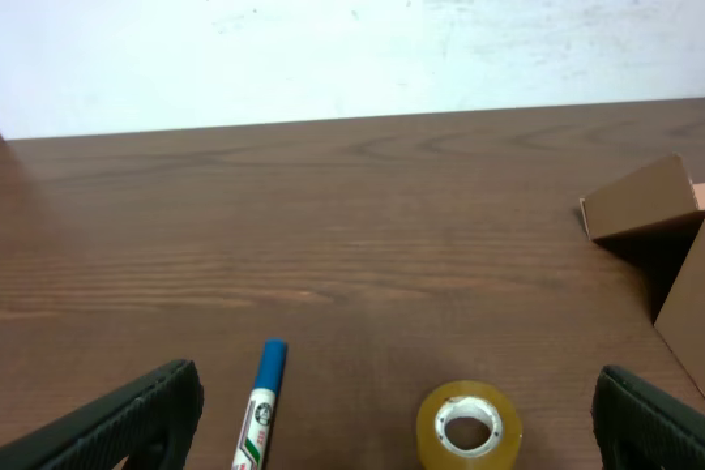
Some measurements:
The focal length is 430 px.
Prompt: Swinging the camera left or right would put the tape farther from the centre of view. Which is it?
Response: left

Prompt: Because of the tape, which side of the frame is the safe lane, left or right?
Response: left

